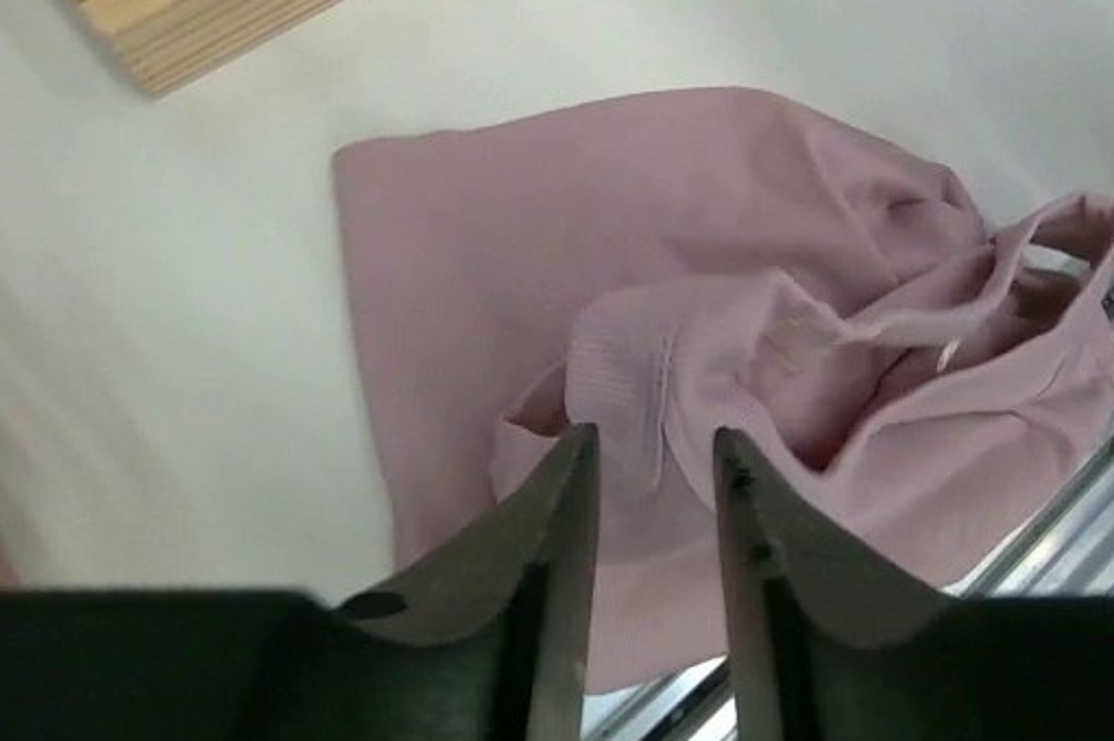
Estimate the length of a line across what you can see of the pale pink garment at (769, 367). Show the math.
Physical size ≈ 31.7 cm
Endpoints: (376, 434), (1102, 311)
Size in pixels = √((1102 − 376)² + (434 − 311)²) = 736 px
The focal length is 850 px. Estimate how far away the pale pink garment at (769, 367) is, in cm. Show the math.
Distance from the camera = focal length × physical size ÷ size in pixels = 850 × 31.7 ÷ 736 = 36.6 cm
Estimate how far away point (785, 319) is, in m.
0.346
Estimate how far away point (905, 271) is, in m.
0.379
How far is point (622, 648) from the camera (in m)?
0.345
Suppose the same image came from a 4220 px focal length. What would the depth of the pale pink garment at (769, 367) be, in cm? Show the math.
Distance from the camera = focal length × physical size ÷ size in pixels = 4220 × 31.7 ÷ 736 = 181.8 cm
